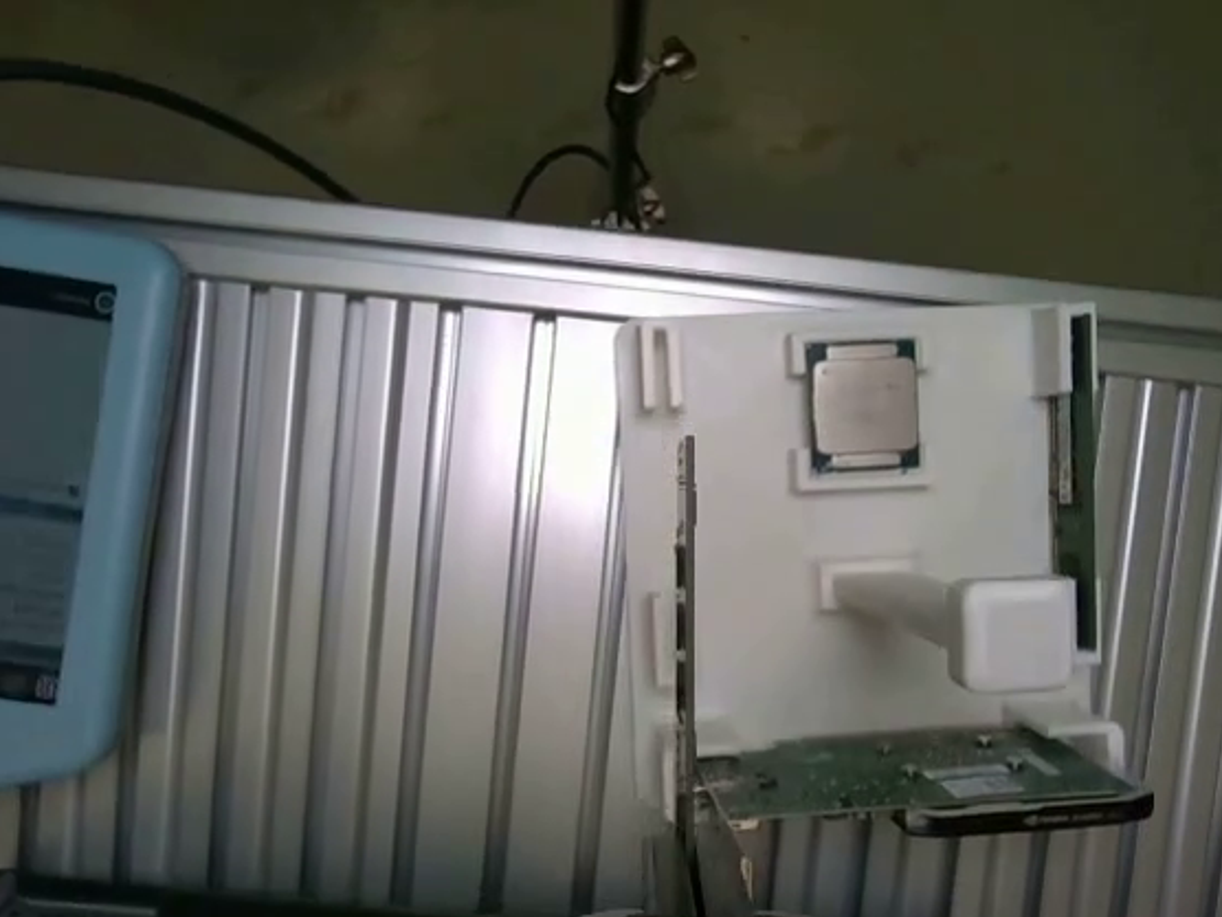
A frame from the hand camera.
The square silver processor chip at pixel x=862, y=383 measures 42 mm across.
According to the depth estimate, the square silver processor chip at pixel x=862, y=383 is 349 mm from the camera.
